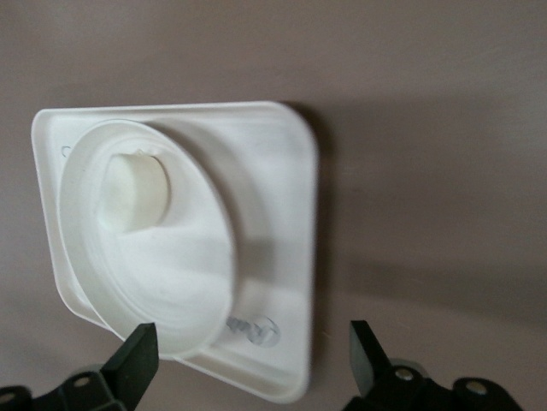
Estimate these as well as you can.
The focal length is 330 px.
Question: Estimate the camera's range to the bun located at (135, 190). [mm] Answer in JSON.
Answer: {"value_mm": 245}

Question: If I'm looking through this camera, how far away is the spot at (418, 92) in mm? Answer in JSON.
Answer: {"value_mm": 178}

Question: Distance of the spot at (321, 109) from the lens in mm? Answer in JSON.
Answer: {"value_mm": 205}

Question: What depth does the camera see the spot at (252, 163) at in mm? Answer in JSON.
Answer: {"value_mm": 232}

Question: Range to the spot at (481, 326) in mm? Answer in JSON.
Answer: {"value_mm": 187}

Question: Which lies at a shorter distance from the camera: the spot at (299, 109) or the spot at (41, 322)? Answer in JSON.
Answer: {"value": "spot at (299, 109)"}

